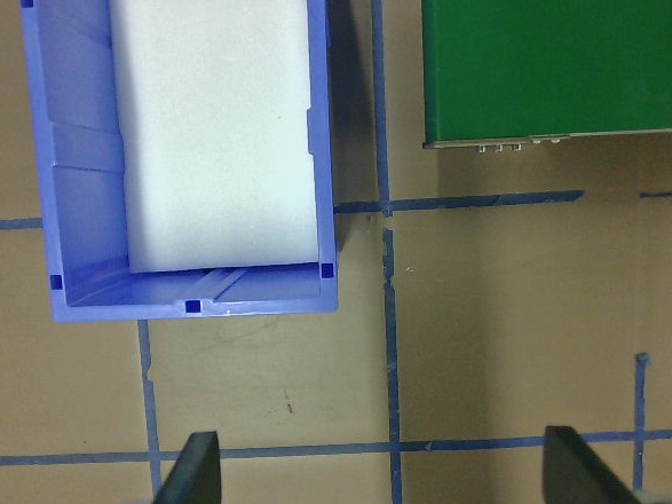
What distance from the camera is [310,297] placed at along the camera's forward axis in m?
0.371

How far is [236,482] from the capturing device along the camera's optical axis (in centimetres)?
53.6

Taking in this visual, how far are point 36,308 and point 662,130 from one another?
579 millimetres

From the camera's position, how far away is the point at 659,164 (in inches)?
19.01

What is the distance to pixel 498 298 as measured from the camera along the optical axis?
503 millimetres

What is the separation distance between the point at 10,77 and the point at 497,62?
1.428ft

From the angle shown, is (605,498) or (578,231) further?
(578,231)

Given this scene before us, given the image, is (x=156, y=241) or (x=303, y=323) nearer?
(x=156, y=241)

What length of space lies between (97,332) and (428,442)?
34.3 cm

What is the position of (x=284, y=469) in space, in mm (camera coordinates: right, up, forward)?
(-52, -218, 532)

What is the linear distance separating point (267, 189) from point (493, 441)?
329 millimetres

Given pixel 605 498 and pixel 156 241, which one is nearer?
pixel 605 498

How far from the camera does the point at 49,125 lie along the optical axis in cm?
36.1

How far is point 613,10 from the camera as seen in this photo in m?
0.402

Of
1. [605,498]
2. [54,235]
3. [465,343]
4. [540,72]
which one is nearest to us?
[605,498]

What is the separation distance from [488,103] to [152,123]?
11.09 inches

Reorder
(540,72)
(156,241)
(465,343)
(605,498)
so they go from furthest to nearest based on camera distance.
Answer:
(465,343)
(156,241)
(540,72)
(605,498)

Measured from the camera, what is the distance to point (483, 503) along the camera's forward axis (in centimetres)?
53.0

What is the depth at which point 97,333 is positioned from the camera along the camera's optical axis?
1.708 ft

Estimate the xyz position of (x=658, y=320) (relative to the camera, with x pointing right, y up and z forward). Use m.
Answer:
(0.307, -0.065, 0.501)

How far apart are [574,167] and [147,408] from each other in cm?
47.1

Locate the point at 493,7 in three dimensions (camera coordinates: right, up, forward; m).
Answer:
(0.121, 0.187, 0.404)

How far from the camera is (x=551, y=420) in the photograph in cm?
51.7
